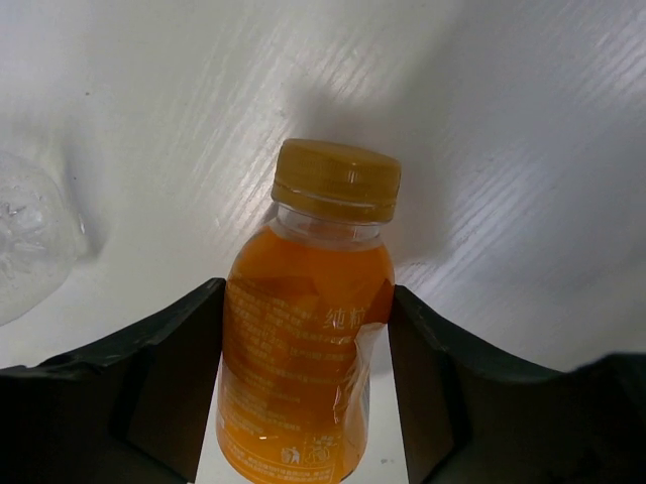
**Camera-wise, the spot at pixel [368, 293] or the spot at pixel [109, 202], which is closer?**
the spot at pixel [368, 293]

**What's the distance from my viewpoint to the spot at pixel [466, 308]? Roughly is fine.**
The camera is 167 mm from the spot at pixel [466, 308].

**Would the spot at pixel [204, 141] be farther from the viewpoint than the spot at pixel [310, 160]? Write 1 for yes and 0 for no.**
1

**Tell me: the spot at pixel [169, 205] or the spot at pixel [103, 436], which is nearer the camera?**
The spot at pixel [103, 436] is nearer the lens.

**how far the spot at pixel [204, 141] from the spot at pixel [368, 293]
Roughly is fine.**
90 mm or so.

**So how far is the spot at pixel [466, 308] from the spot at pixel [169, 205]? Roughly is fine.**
Approximately 135 mm.

